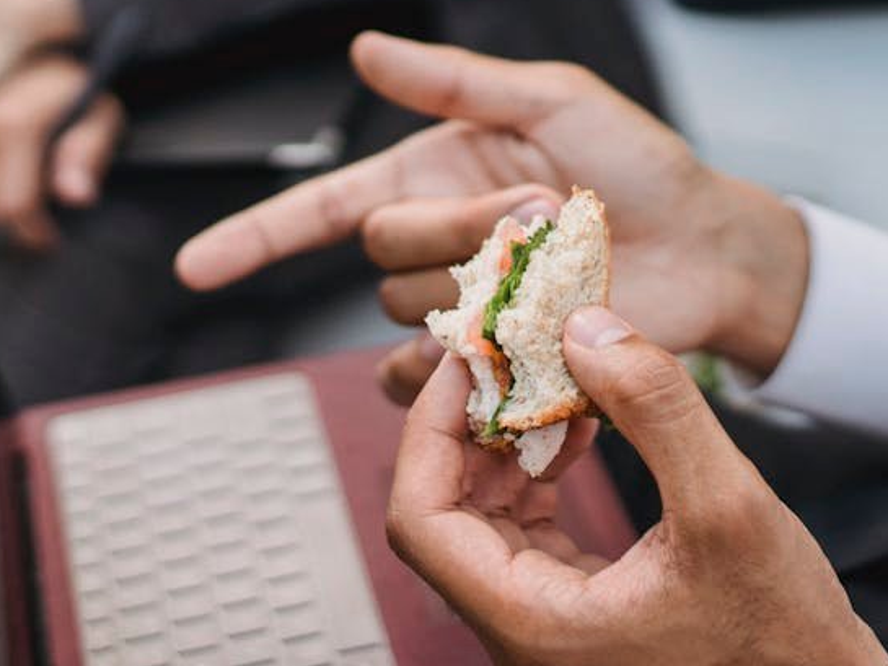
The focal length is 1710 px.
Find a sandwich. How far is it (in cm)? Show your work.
Pixel: (527, 324)
Opposite edges: (501, 448), (574, 188)
Apparent span = sqrt((574 - 501)^2 + (448 - 188)^2) = 270 px
Actual span: about 7.0 cm
Depth = focal length * actual span / apparent span = 1710 * 7.0 / 270 = 44.3 cm
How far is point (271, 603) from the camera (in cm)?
47.7
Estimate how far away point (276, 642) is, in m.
0.466
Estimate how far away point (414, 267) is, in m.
0.529
